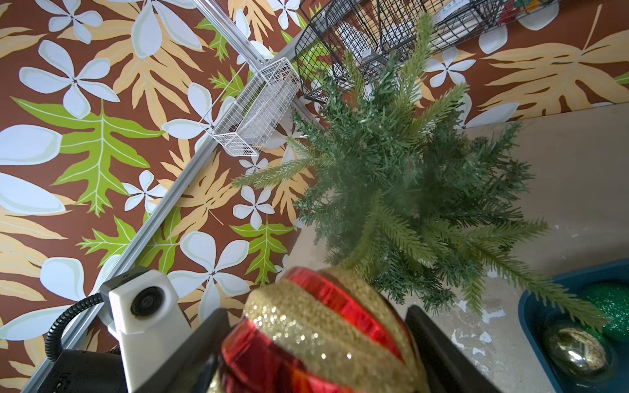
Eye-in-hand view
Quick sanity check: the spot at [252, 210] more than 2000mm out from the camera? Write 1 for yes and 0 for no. 0
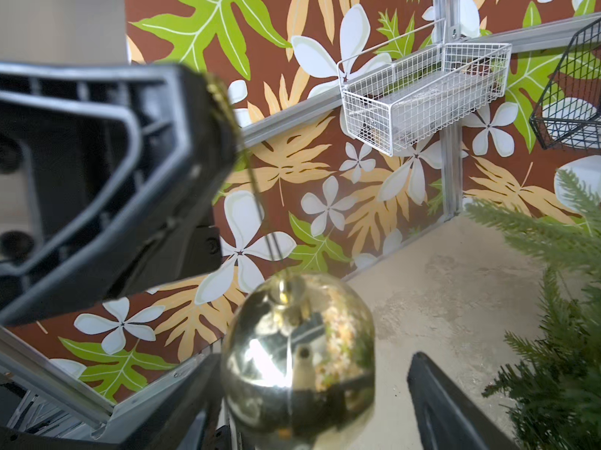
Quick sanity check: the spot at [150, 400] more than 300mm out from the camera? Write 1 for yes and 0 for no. 1
